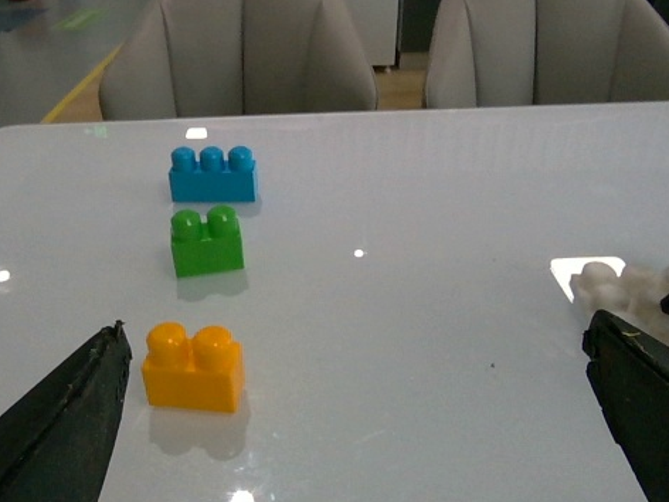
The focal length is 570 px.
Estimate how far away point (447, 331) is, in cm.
46.0
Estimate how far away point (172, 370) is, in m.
0.382
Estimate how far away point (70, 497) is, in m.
0.079
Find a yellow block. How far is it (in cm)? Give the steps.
Position in the image: (196, 369)
Edges: (144, 363), (244, 371)
Apparent span = √((244 − 144)² + (371 − 363)²) = 100 px
Real span ≈ 6.9 cm
Distance = focal length × real span ÷ apparent span = 570 × 6.9 ÷ 100 = 39.3 cm
